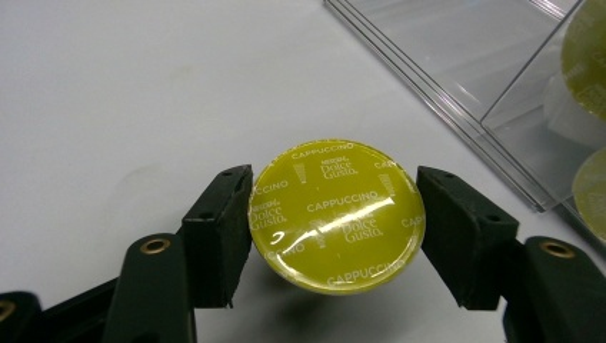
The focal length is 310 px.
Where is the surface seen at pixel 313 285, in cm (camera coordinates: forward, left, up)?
(8.1, -0.3, -3.0)

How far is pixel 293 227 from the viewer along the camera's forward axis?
0.291 ft

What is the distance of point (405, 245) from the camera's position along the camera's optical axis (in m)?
0.086

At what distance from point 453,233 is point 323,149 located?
0.156 feet

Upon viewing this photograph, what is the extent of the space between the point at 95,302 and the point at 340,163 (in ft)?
0.238

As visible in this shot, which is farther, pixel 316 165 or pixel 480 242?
pixel 316 165

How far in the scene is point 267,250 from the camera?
3.38 inches

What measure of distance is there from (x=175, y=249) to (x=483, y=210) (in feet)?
0.236

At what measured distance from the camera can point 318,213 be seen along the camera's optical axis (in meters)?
0.091

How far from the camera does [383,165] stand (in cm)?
10.1

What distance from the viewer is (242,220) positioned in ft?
0.282

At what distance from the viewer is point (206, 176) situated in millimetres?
176

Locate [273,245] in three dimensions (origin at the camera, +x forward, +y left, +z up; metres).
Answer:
(0.086, 0.008, -0.020)

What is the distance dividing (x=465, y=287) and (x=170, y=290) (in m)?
0.067

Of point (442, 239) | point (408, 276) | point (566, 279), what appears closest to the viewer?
point (566, 279)

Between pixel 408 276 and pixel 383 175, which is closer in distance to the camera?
pixel 383 175

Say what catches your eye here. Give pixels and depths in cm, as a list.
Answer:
- yellow-lidded Dolce Gusto cappuccino capsule (336, 213): 9.1 cm

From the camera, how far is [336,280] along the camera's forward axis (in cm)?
8.1
